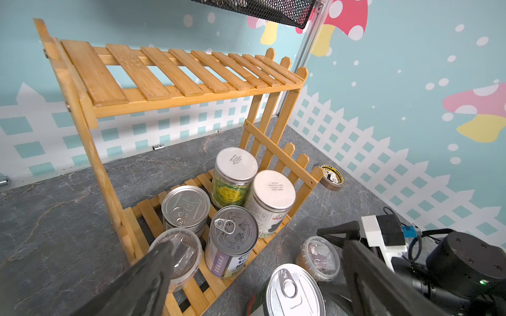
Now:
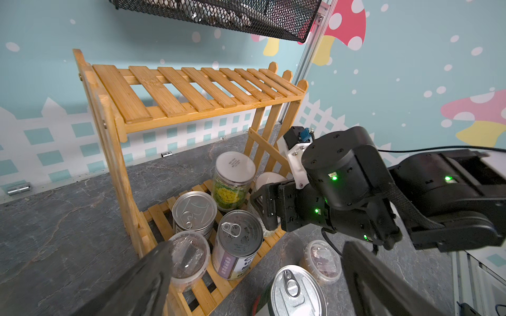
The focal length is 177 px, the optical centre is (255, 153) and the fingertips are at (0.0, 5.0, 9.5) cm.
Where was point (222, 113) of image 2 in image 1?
[213, 98]
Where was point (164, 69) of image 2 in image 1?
[148, 49]
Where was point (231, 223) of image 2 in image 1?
[225, 220]
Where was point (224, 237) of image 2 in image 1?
[217, 234]
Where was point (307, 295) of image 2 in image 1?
[305, 296]
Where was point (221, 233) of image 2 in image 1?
[214, 230]
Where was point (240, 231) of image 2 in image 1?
[234, 228]
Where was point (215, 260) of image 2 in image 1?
[208, 259]
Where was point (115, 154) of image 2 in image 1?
[84, 143]
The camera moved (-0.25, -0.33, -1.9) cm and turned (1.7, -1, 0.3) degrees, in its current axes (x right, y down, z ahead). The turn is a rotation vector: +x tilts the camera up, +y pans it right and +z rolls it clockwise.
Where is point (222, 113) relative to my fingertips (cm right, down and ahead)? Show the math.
Match in image 1: (213, 98)
Lens distortion: small
With the camera's turn undone = (213, 98) rotated by (-1.7, 1, -0.3) degrees = (216, 104)
Parallax in y = 104 - 113 = -9 px, too small to triangulate
Estimated depth ≈ 20.2 cm
Right of the camera ≈ -3.7 cm
Down from the camera ≈ -4.3 cm
Offset = (right, down, depth) - fingertips = (-3.7, -4.3, 20.2) - (0.0, 5.0, 9.5) = (-3.7, -9.3, 10.7) cm
Between the fingers? no
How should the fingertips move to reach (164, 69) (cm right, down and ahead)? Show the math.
Match in image 1: (148, 49)
Lens distortion: small, but non-square pixels can throw off triangulation
Estimated depth ≈ 21.9 cm
Right of the camera ≈ -11.3 cm
Down from the camera ≈ -9.7 cm
Offset = (right, down, depth) - fingertips = (-11.3, -9.7, 21.9) - (0.0, 5.0, 9.5) = (-11.3, -14.7, 12.4) cm
Between the fingers? no
